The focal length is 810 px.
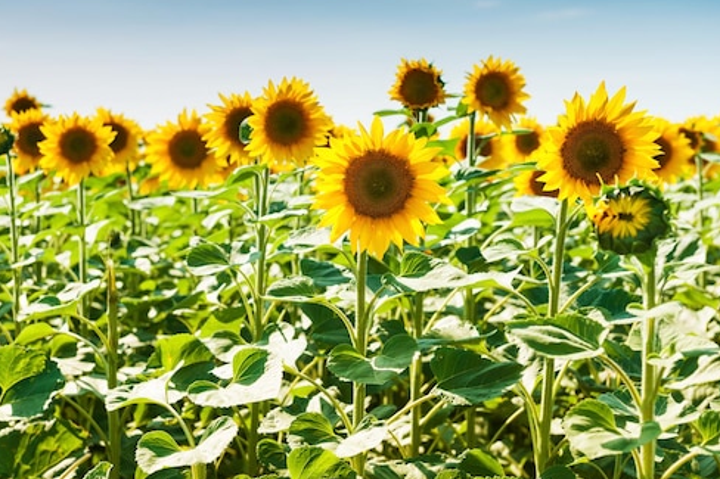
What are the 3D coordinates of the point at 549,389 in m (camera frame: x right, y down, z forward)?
(0.53, 0.42, 2.27)

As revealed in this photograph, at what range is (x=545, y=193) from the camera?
3572 mm

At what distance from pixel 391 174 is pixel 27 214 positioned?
6.71 ft

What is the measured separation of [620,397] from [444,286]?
0.49 meters

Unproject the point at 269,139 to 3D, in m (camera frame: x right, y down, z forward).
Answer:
(-0.35, -0.38, 3.08)

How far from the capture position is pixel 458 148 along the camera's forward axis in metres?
5.24

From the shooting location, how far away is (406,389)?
11.8ft

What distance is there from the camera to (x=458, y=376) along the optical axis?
208 centimetres

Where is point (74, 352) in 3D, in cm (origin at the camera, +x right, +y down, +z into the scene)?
(-105, 42, 294)

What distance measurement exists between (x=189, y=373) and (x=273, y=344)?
0.96 ft

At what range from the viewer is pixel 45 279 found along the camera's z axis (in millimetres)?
4369

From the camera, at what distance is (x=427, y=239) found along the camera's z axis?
296cm

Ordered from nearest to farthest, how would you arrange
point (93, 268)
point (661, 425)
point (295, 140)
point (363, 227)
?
point (661, 425) < point (363, 227) < point (295, 140) < point (93, 268)

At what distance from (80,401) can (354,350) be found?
5.50 feet

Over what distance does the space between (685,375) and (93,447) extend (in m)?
2.27

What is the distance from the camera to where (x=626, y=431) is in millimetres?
1654

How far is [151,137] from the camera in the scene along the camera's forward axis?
4451 mm

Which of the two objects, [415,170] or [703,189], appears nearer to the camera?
[415,170]

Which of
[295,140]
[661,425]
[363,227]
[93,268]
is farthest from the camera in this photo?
[93,268]

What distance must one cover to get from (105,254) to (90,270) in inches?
16.4

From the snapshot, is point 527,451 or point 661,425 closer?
point 661,425

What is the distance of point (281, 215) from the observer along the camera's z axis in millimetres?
2400
